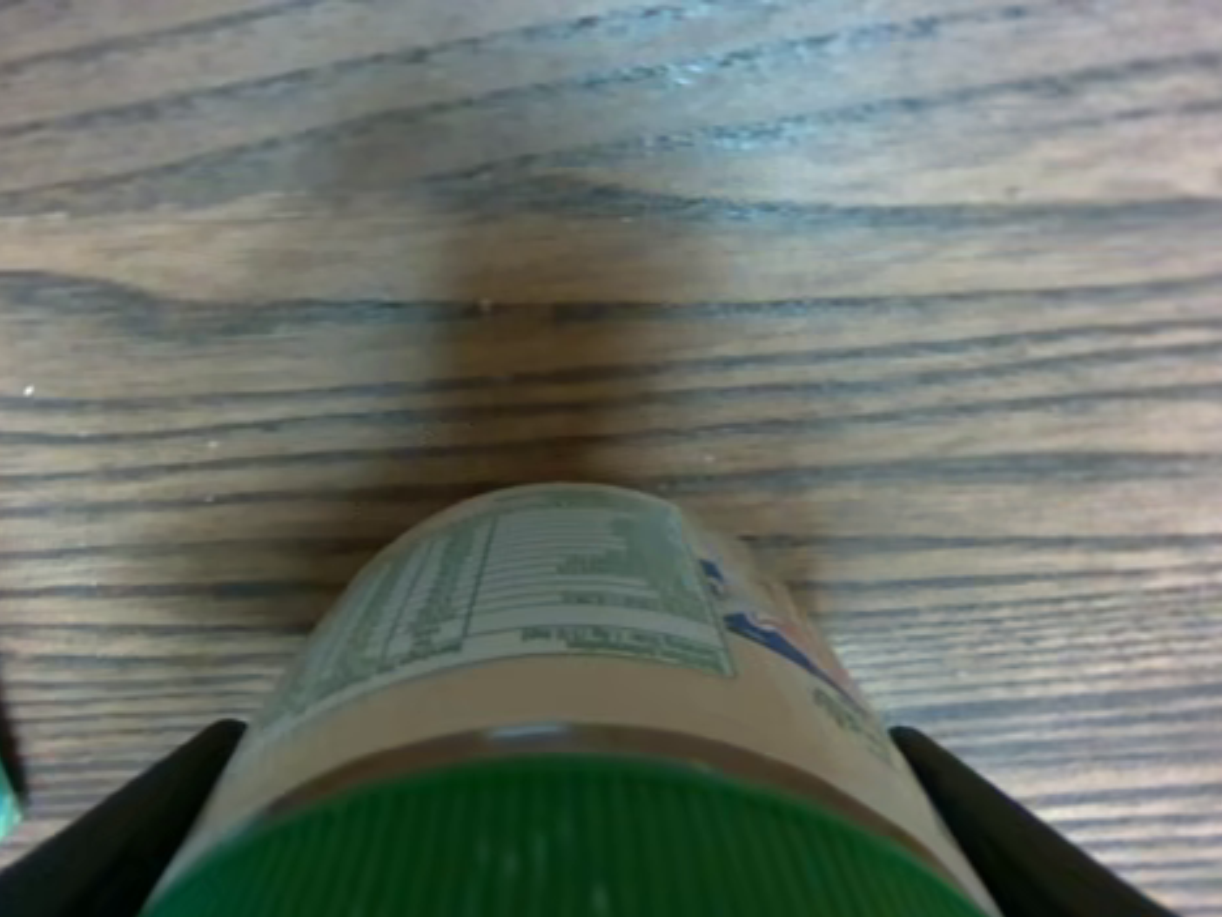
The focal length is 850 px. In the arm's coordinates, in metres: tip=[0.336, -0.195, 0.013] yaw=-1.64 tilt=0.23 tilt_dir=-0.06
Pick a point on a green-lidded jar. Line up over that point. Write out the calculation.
Green-lidded jar: at (565, 753)
Going straight down, the gripper lands at: (551, 688)
Gap right in the picture: about 0.001 m
Gap up in the picture: about 0.022 m, ignoring height (the point only appears below the landing spot because of the viewpoint)
Picture right, in the arm's axes = (cos(yaw), sin(yaw)) = (cos(-1.64), sin(-1.64)) = (-0.069, -0.998)
Picture up, in the arm's axes = (-sin(yaw), cos(yaw)) = (0.998, -0.069)
Move = gap right * picture right + gap up * picture up = 0.001 * (-0.069, -0.998) + 0.022 * (0.998, -0.069) = (0.022, -0.003) m
Target = tip + move = (0.336, -0.195) + (0.022, -0.003) = (0.358, -0.198) m
Length of the move = sqrt(0.022^2 + (-0.003)^2) = 0.022 m
Already lined up (within 0.02 m)? 0.022 >= 0.02, so no
